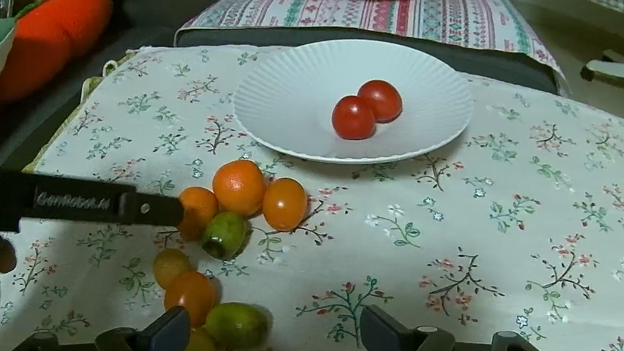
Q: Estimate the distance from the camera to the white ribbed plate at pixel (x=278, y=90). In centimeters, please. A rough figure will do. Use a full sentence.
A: The white ribbed plate at pixel (x=278, y=90) has a depth from the camera of 34 cm.
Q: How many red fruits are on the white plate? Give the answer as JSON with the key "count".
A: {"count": 2}
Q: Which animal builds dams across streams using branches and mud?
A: The beaver
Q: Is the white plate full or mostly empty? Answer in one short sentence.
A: The white plate is mostly empty.
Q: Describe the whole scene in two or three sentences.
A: A surface covered with a pale floral cloth holds a white plate with red tomato-like fruit on it. Orange and green fruits are gathered in a loose group on the cloth, and dark gripper parts reach in from the left and bottom edges. Behind the cloth are a patterned fabric and something bright orange.
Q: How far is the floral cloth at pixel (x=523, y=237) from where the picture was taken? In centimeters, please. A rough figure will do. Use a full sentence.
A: The z-distance from the camera to the floral cloth at pixel (x=523, y=237) is 22 cm.
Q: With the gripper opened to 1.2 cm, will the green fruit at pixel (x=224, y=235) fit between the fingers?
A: No
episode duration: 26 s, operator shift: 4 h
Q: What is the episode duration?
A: 26 s
